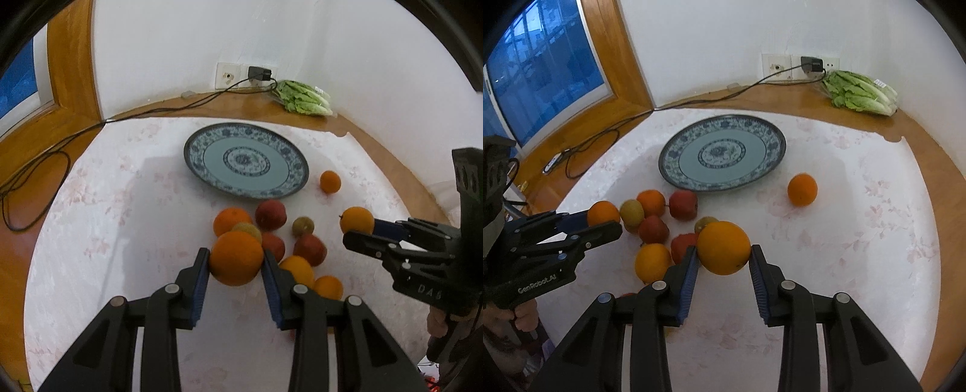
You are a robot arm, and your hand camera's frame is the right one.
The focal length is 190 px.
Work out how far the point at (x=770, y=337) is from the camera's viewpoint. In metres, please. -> ~0.117 metres.
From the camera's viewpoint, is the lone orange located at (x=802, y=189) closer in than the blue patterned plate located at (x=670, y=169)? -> Yes.
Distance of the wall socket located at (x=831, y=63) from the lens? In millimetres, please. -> ~393 millimetres.
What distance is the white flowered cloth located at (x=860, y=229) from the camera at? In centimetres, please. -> ~15.3 centimetres.
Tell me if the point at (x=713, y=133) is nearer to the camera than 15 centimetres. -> No.
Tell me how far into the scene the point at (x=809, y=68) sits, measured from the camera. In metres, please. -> ~0.367 metres.
